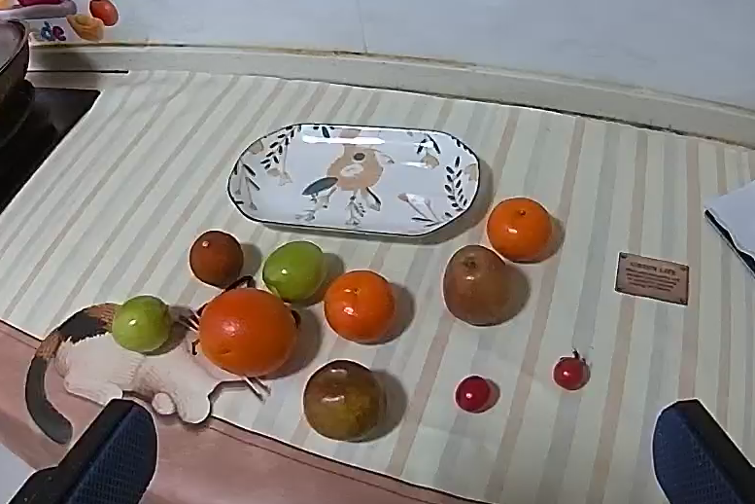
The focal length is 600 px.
Would the floral oval plate at pixel x=361, y=180 slide through a gap that the orange at pixel x=361, y=303 only barely fits through? -> No.
Shooting from very close at one fixed distance, which of the floral oval plate at pixel x=361, y=180 or the orange at pixel x=361, y=303 would need fewer photos stitched together to cover all of it? -> The orange.
